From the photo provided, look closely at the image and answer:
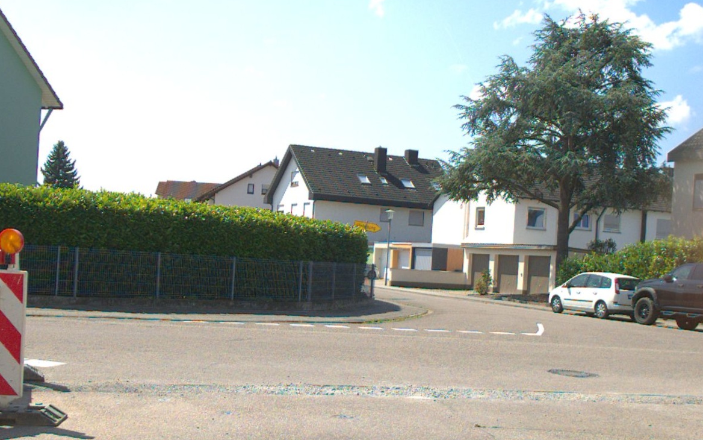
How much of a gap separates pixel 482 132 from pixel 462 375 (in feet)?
125

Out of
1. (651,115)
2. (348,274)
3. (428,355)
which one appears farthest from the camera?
(651,115)

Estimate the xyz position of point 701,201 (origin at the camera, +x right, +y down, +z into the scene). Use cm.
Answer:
(1545, -77, 4348)

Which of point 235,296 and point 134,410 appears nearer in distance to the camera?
point 134,410

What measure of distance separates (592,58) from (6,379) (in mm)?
43185

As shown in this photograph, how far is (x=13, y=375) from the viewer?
26.8 feet

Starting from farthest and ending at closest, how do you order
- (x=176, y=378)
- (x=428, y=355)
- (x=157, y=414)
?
(x=428, y=355), (x=176, y=378), (x=157, y=414)

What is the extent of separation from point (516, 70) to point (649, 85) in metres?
6.36

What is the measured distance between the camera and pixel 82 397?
9.27m

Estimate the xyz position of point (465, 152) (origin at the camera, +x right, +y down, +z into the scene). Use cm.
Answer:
(543, -308, 4678)

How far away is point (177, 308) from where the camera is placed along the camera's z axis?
22.7 meters

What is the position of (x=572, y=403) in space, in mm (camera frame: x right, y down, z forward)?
(2529, 2003, 11135)

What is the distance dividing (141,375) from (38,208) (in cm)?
1168

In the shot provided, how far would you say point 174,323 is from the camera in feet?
60.8

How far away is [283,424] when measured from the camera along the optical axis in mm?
8502

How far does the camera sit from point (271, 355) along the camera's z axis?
13.4 metres

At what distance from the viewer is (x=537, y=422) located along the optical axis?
31.5 ft

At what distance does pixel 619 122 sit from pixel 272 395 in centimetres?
3810

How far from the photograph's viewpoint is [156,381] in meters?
10.7

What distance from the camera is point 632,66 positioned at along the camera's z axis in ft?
151

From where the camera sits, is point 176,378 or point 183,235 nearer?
point 176,378

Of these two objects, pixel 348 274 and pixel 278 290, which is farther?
pixel 348 274

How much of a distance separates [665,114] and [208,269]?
29.4m
